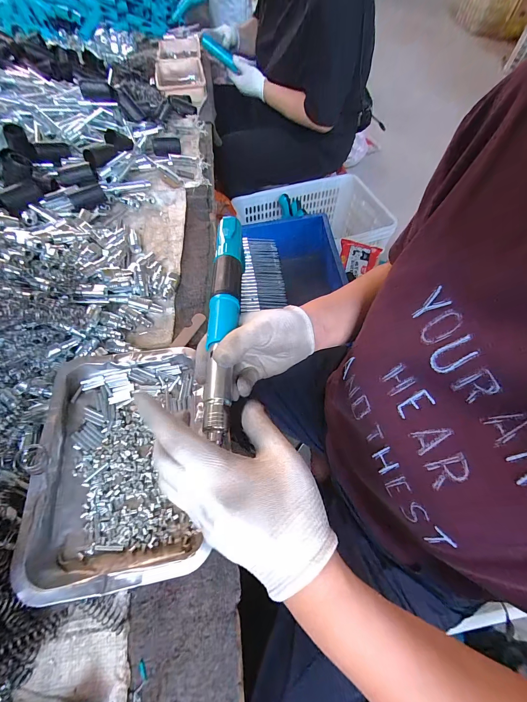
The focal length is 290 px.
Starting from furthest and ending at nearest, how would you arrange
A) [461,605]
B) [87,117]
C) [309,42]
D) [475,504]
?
[309,42] > [87,117] > [461,605] > [475,504]

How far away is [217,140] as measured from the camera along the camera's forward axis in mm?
809

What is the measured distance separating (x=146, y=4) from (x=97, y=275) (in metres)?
1.426

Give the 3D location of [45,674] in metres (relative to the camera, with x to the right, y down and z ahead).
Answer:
(-0.195, 0.290, 0.260)

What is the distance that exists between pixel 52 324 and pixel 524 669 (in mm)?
894

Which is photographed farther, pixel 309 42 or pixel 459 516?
pixel 309 42

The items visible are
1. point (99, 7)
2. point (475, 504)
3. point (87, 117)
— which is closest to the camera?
point (475, 504)

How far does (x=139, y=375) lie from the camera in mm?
400

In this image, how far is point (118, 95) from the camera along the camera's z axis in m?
0.687

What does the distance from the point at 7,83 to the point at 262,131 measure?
0.660m

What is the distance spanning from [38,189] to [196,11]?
4.170 ft

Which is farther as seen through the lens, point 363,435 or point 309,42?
point 309,42

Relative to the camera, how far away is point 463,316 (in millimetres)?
219

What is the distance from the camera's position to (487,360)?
7.68 inches

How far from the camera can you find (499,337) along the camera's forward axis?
0.628ft

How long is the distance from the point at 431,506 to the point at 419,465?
31 millimetres

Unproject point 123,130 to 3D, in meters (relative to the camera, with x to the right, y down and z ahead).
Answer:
(-0.332, -0.522, 0.685)

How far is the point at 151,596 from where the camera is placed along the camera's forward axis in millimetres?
285

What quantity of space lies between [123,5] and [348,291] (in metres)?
1.604

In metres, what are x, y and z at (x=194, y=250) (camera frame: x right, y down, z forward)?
(-0.127, -0.184, 0.531)

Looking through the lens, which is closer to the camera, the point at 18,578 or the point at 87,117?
the point at 18,578

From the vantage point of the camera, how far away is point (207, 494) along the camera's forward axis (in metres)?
0.193

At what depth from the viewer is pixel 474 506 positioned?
0.670 feet
